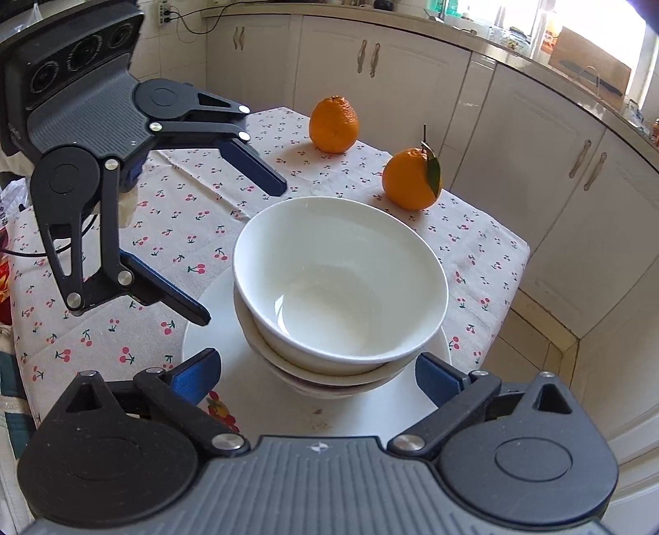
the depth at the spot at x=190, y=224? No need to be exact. About 0.32 meters from the camera.
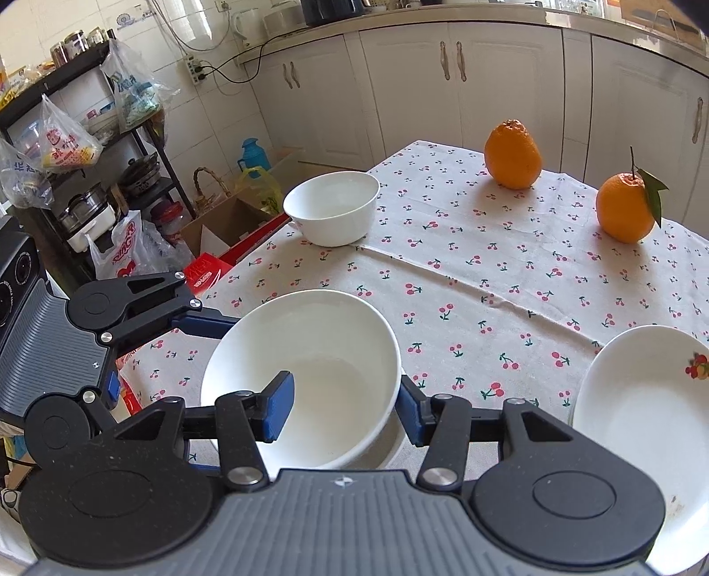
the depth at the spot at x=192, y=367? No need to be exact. About 0.30 meters from the camera.
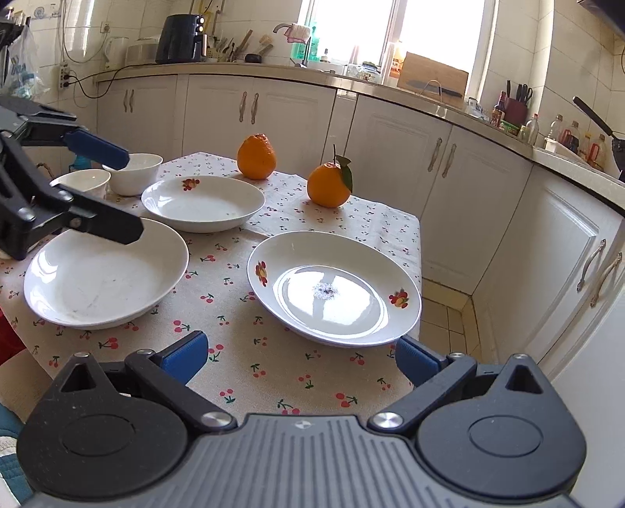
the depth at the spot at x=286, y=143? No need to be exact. About 1.17 meters from the camera.
